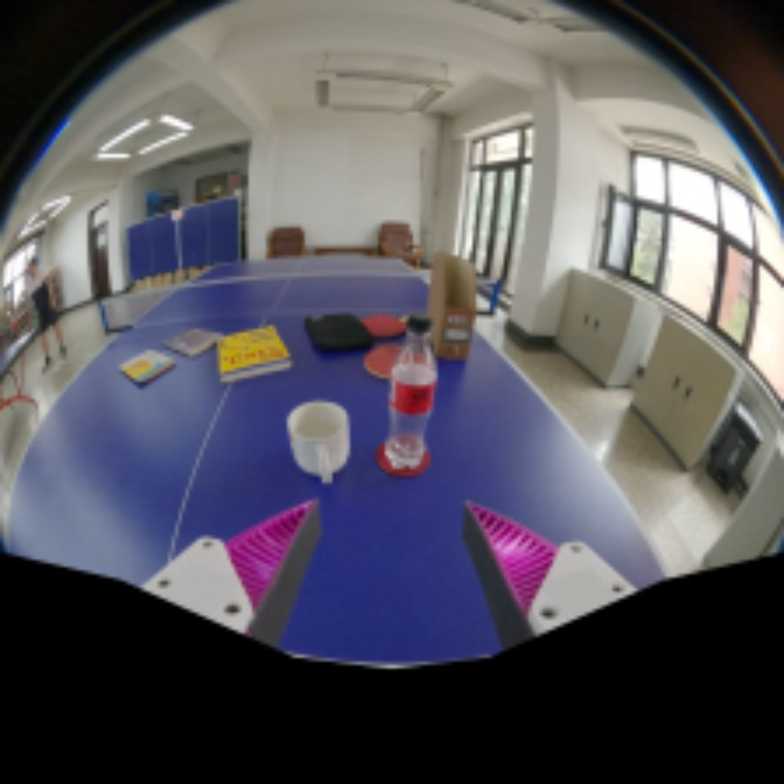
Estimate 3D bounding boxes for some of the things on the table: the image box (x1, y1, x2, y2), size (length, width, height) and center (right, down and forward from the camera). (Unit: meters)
- white mug: [287, 402, 350, 483], [0.105, 0.092, 0.090], [-0.112, 0.084, 0.454] m

